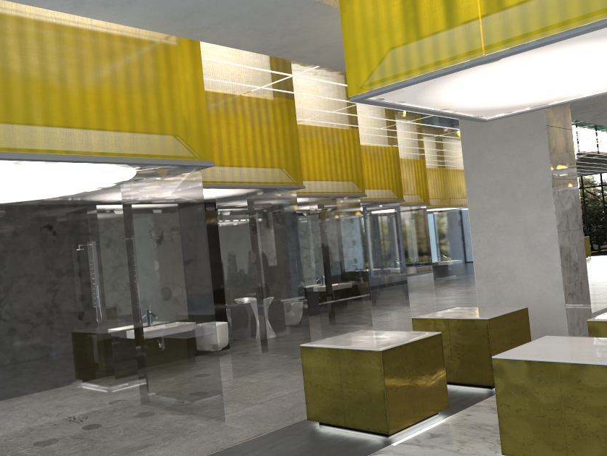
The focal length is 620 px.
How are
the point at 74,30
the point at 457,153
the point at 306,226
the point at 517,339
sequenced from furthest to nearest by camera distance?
the point at 457,153 > the point at 306,226 > the point at 517,339 > the point at 74,30

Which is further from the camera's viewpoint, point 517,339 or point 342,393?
point 517,339

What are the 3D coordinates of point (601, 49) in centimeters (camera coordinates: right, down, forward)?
(281, -172, 677)

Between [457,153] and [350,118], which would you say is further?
[457,153]

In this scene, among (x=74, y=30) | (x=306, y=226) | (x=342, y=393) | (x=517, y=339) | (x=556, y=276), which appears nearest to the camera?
(x=74, y=30)

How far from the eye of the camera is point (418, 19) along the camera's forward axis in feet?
22.5

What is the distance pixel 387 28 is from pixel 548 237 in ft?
23.6

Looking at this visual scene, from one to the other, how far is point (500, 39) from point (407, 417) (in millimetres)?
4646

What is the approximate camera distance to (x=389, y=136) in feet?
70.8

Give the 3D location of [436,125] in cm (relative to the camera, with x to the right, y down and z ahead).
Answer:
(397, -315, 2049)

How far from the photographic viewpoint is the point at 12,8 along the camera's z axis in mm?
6983

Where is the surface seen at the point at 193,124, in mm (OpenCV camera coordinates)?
(-1633, -1536, 9103)

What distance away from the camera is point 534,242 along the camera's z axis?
12983 millimetres

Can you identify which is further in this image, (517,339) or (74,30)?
(517,339)

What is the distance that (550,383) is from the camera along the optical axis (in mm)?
6789

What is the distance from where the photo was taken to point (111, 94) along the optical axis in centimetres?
800

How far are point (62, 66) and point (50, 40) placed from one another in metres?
0.34

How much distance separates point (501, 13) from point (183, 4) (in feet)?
10.7

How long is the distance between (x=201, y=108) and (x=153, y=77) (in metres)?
0.94

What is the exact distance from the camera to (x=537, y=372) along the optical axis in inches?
270

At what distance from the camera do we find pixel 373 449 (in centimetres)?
772

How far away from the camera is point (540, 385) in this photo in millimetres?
6845

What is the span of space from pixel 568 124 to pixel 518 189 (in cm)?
179
